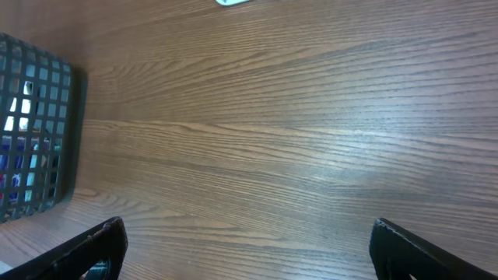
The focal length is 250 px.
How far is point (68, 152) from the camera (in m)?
0.58
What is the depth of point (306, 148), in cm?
36.3
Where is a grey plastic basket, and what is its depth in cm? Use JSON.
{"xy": [42, 104], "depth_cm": 51.4}
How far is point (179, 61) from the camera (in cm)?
48.3
